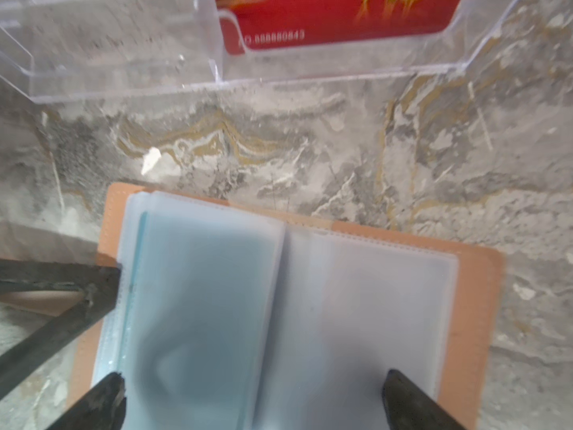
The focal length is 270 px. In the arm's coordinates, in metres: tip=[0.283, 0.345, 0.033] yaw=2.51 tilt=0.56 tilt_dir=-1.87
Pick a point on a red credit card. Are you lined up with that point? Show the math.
Red credit card: pixel (259, 24)
Where the gripper would land: (255, 371)
Gap right in the image: about 0.003 m
Gap up in the image: about 0.128 m
Image right, in the arm's axes = (cos(yaw), sin(yaw)) = (cos(2.51), sin(2.51)) = (-0.807, 0.590)
Image up, in the arm's axes = (-sin(yaw), cos(yaw)) = (-0.590, -0.807)
Move = gap right * image right + gap up * image up = 0.003 * (-0.807, 0.590) + 0.128 * (-0.590, -0.807) = (-0.078, -0.102) m
Target = tip + move = (0.283, 0.345) + (-0.078, -0.102) = (0.205, 0.243) m
Length of the move = sqrt((-0.078)^2 + (-0.102)^2) = 0.128 m
Lined up (within 0.02 m)? 0.128 >= 0.02, so no
